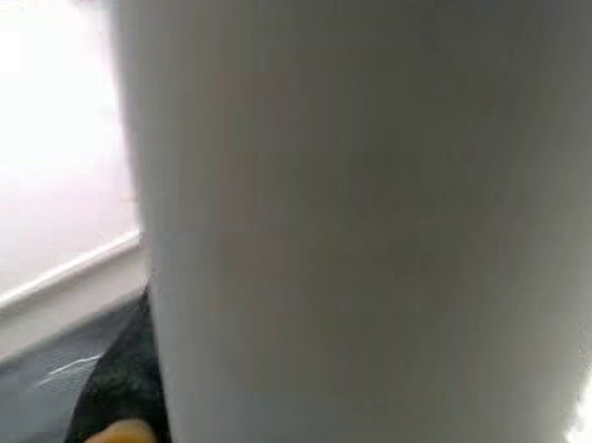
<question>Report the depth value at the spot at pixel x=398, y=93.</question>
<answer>4.3 centimeters.</answer>
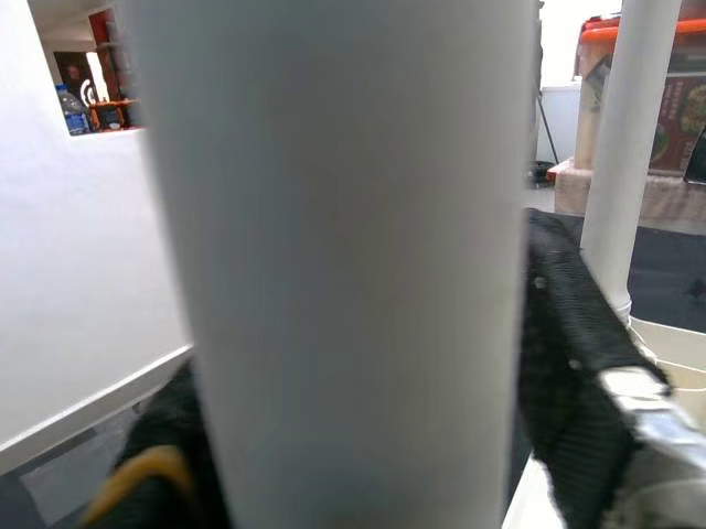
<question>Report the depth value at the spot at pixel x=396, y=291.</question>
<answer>5.5 centimeters.</answer>
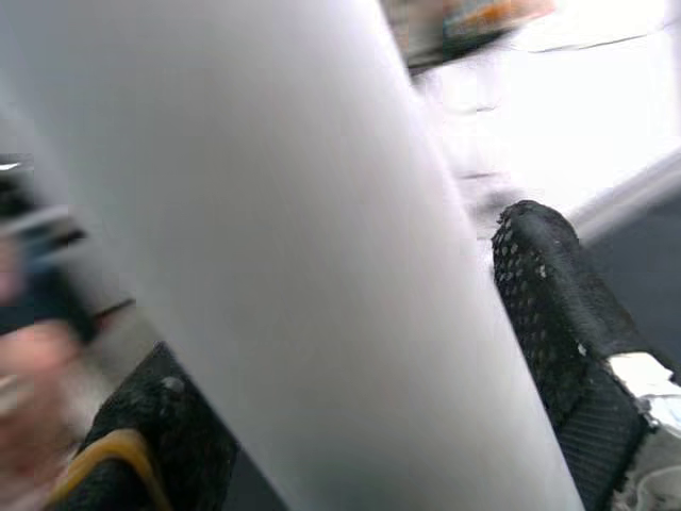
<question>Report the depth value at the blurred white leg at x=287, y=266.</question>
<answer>4.5 centimeters.</answer>
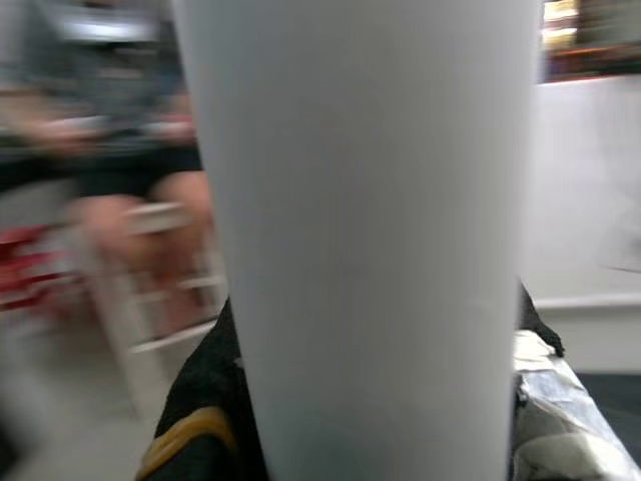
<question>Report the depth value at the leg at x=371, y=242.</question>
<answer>4.8 centimeters.</answer>
